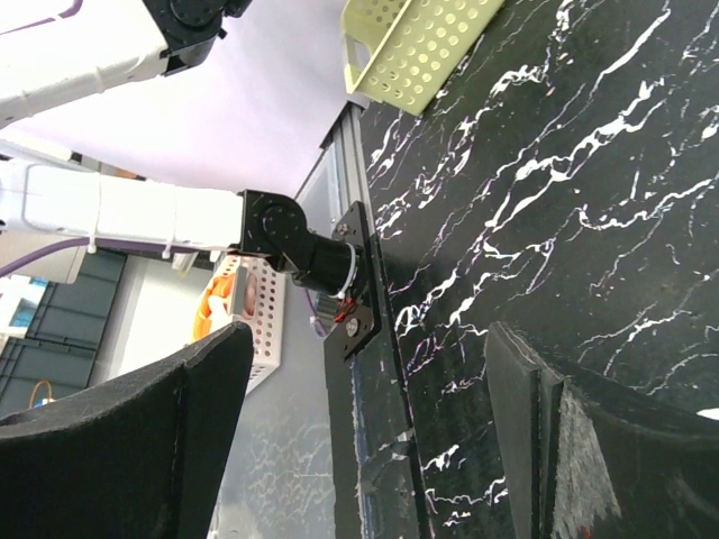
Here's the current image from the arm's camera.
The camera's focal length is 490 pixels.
How far does point <357, 180> lie from the point of view of this shot? Measure in m. Number only. Answer: 0.65
How far does point <57, 199> lie from the point of view of this shot? Measure in m. Number only. Answer: 0.42
How far does point <23, 391> lie from the point of view of this shot? Measure in m. Number only. Answer: 2.11
How far does point <564, 485> lie from the point of view of this shot? Measure in m. Number only. Answer: 0.08
How far does point <137, 459> lie from the point of view of this shot? Measure in m. Number only. Answer: 0.08
How far does point <394, 466> lie from the point of view of this shot? Measure in m. Number only. Answer: 0.39
How far away from the viewer does point <69, 377> sit? Measure in m. Number only. Answer: 2.21
